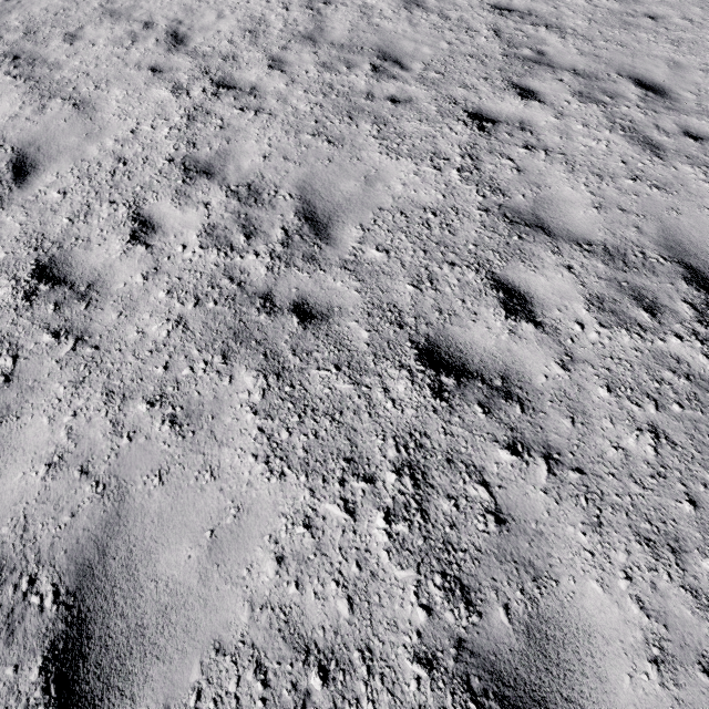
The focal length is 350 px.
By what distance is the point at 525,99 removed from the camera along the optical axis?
5.34 meters

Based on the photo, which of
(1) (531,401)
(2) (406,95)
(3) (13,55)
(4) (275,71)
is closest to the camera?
(1) (531,401)

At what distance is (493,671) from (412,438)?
1.39 metres

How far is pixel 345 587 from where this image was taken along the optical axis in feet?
7.25

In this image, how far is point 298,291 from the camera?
11.6 ft

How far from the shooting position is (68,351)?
320 cm

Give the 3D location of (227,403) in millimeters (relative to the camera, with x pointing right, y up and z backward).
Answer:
(-1038, -403, -2900)

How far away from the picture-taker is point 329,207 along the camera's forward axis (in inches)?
165

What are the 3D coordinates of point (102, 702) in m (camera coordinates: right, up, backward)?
(-1.38, -1.91, -1.95)

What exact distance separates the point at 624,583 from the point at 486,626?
92 centimetres

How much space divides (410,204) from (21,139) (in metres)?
5.61

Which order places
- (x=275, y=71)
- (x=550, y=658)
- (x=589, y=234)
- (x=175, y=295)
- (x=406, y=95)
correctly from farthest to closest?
(x=275, y=71) → (x=406, y=95) → (x=589, y=234) → (x=175, y=295) → (x=550, y=658)

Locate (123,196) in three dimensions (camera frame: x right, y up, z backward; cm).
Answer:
(-286, 195, -438)

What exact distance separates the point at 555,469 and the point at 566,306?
1.63 meters

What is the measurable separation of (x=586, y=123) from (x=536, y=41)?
2791 mm

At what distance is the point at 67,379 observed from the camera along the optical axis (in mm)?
3047

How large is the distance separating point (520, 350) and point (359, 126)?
13.1 ft

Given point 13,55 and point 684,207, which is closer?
point 684,207

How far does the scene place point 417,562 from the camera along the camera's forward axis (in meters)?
2.28

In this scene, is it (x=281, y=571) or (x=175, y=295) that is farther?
(x=175, y=295)

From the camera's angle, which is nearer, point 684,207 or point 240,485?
point 240,485

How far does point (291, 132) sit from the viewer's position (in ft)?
16.4

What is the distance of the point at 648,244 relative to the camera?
378 cm
